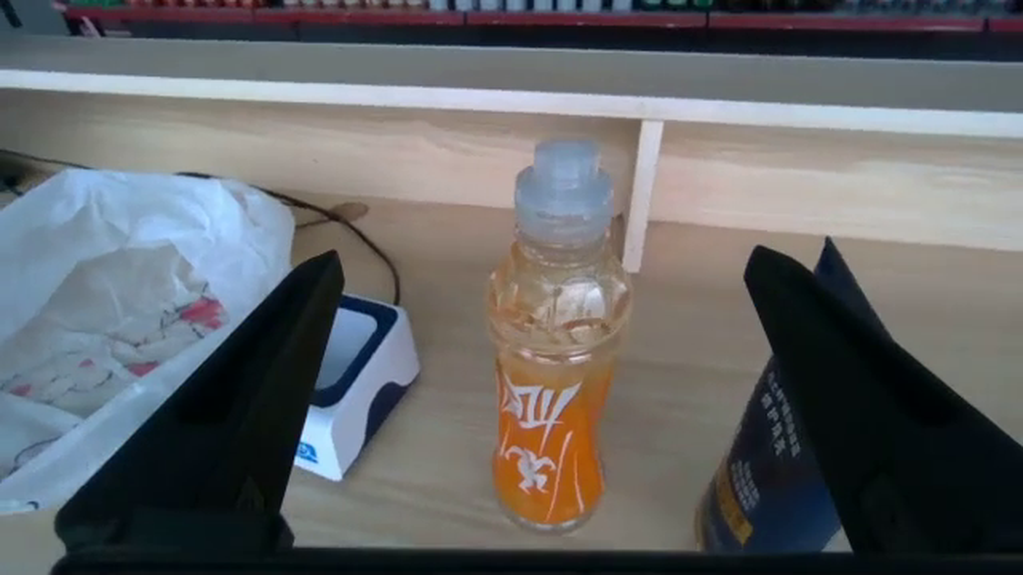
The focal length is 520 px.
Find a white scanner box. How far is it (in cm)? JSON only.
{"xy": [355, 384], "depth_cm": 33.7}
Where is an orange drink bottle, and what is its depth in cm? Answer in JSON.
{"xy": [558, 400], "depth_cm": 24.5}
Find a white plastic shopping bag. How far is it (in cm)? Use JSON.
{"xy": [112, 320], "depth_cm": 48.7}
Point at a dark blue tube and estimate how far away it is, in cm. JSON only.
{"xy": [776, 471], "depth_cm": 22.2}
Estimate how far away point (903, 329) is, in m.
0.456
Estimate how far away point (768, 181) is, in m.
0.545
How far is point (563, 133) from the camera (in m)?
0.559
